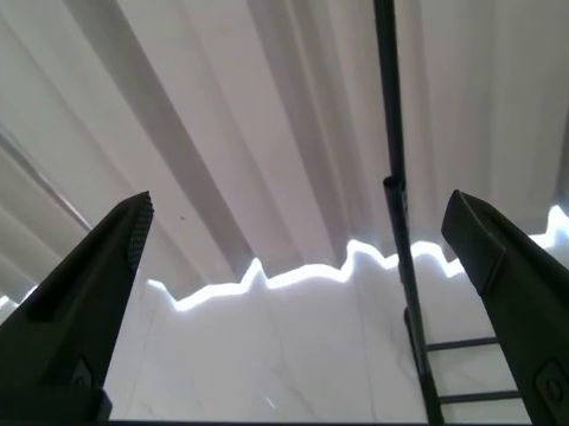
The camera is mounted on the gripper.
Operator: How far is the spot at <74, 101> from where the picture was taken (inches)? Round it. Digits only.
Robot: 37
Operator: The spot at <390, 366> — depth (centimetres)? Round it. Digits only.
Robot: 108
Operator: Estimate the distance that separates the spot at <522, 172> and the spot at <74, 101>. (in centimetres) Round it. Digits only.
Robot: 120
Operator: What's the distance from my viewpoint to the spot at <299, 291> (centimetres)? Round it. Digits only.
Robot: 130
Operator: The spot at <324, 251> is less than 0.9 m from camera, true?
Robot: No
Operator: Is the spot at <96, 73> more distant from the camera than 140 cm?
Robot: No
